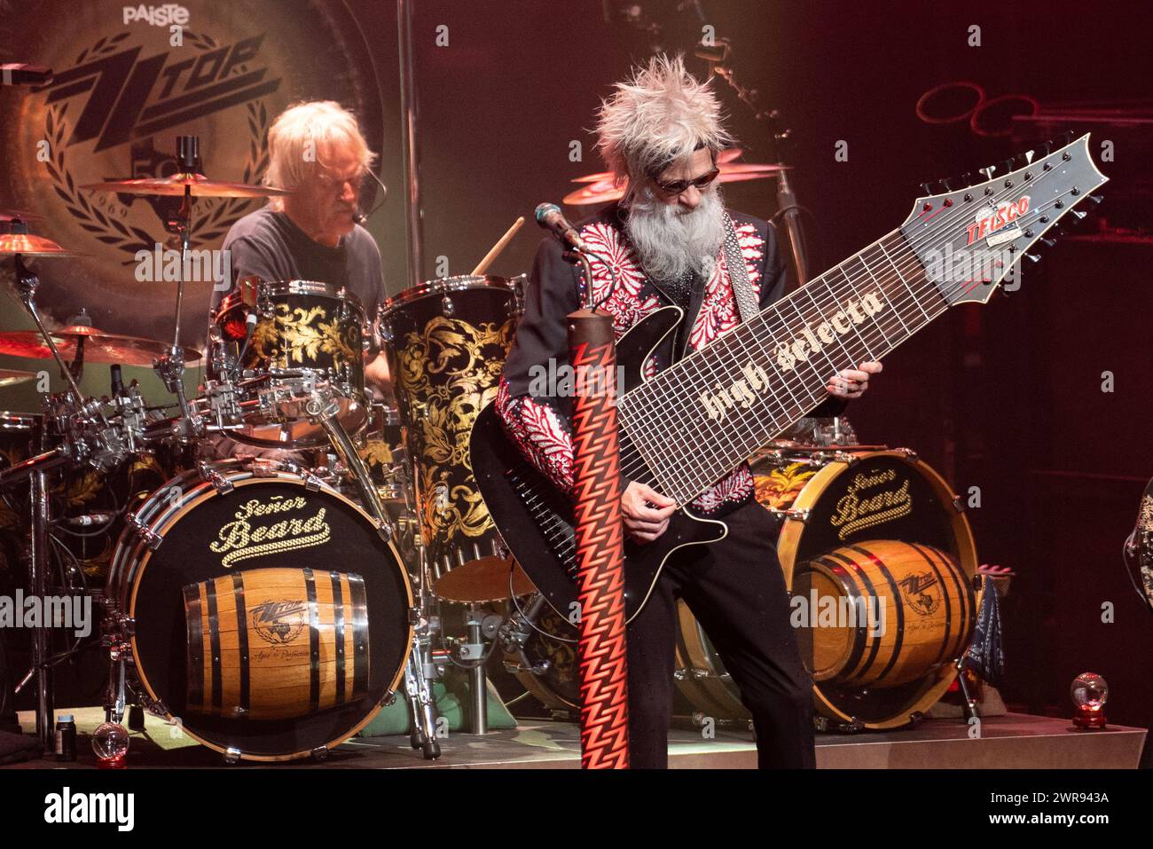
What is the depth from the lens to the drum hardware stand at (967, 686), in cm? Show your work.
Edge pixels: (963, 658), (975, 722)
Real size across the view ≈ 28.7 cm
Size in the image = √((975 − 963)² + (722 − 658)²) = 65 px
Focal length ≈ 1350 px
Distance = focal length × real size ÷ size in the image = 1350 × 28.7 ÷ 65 = 596.1 cm
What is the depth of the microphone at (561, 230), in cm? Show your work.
Edge pixels: (541, 203), (576, 251)
Real size across the view ≈ 13.0 cm
Size in the image = √((576 − 541)² + (251 − 203)²) = 59 px
Distance = focal length × real size ÷ size in the image = 1350 × 13.0 ÷ 59 = 297.5 cm
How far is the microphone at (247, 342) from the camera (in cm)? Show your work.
Edge pixels: (251, 312), (244, 367)
Real size across the view ≈ 22.0 cm
Size in the image = √((251 − 244)² + (367 − 312)²) = 55 px
Distance = focal length × real size ÷ size in the image = 1350 × 22.0 ÷ 55 = 540.0 cm
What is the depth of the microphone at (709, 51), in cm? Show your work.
Edge pixels: (694, 51), (728, 51)
Real size across the view ≈ 17.3 cm
Size in the image = 728 − 694 = 34 px
Distance = focal length × real size ÷ size in the image = 1350 × 17.3 ÷ 34 = 686.9 cm
